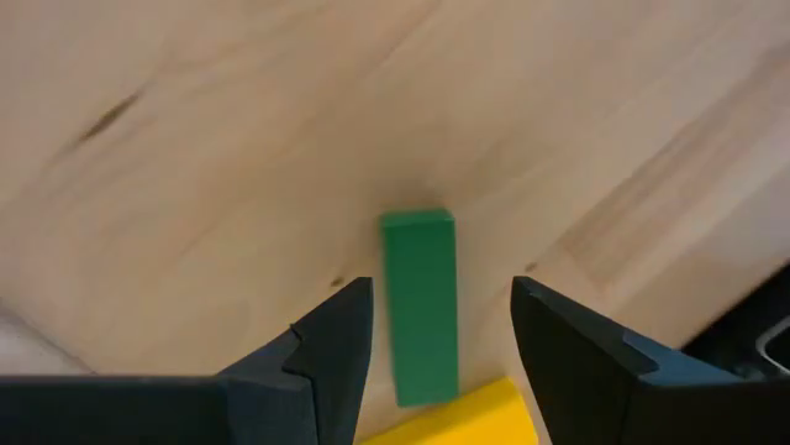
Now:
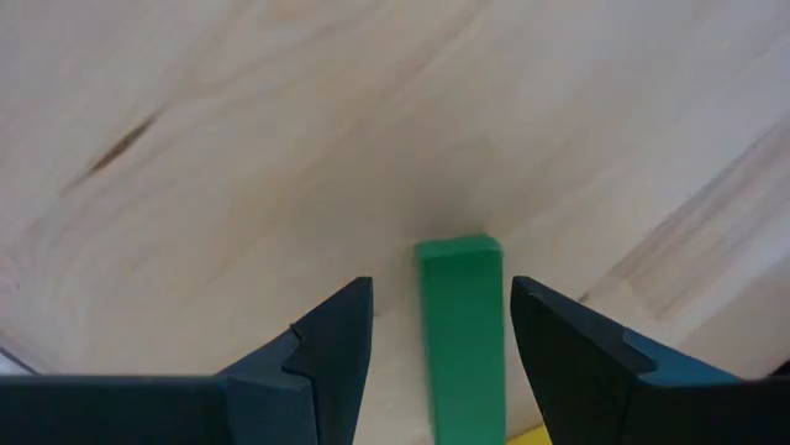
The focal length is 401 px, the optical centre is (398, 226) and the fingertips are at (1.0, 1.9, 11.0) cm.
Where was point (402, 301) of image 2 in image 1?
[367, 263]
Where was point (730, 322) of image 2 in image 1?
[662, 290]
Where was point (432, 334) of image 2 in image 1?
[391, 294]
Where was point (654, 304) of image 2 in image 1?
[595, 275]
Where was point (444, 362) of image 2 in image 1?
[403, 320]
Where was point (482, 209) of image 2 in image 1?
[438, 184]
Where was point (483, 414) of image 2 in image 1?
[437, 369]
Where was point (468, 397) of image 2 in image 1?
[424, 353]
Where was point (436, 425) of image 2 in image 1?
[396, 382]
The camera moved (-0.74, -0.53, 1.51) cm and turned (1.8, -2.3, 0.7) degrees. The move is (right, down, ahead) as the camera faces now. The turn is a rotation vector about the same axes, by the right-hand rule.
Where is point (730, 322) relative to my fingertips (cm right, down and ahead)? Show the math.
Match in image 1: (662, 290)
Lens distortion: small
Without the rotation = (662, 290) rotated by (-1.8, 2.3, -0.7) degrees = (688, 302)
Parallax in x = 688 - 730 = -42 px
Pixels from centre = 688 - 398 = 290 px
Depth = (focal length × move right - pixels from centre × move ahead) / parallax = (401 × (-0.74) - 290 × 1.51) / (-42) = (-296.74 - 437.9) / (-42) = -734.64 / (-42) = 17.5 cm
Right of the camera ≈ 14.7 cm
Down from the camera ≈ 4.2 cm
Offset = (right, down, depth) - fingertips = (14.7, 4.2, 17.5) - (1.0, 1.9, 11.0) = (13.7, 2.3, 6.5) cm
Is that point where the fingertips would close? no
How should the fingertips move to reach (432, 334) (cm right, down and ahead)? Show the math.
Match in image 1: (391, 294)
Lens distortion: small
Without the rotation = (391, 294) rotated by (-1.8, 2.3, -0.7) degrees = (408, 307)
Parallax in y = 307 - 334 = -27 px
Pixels from centre = 307 - 226 = 81 px
Depth = (focal length × move down - pixels from centre × move ahead) / parallax = (401 × (-0.53) - 81 × 1.51) / (-27) = (-212.53 - 122.31) / (-27) = -334.84 / (-27) = 12.4 cm
Right of the camera = (x - centre x) × depth / focal length = (432 - 398) × 12.4 / 401 = 1.1 cm
Down from the camera = (y - centre y) × depth / focal length = (334 - 226) × 12.4 / 401 = 3.3 cm
Offset = (right, down, depth) - fingertips = (1.1, 3.3, 12.4) - (1.0, 1.9, 11.0) = (0.1, 1.4, 1.4) cm
Is that point where the fingertips would close? no
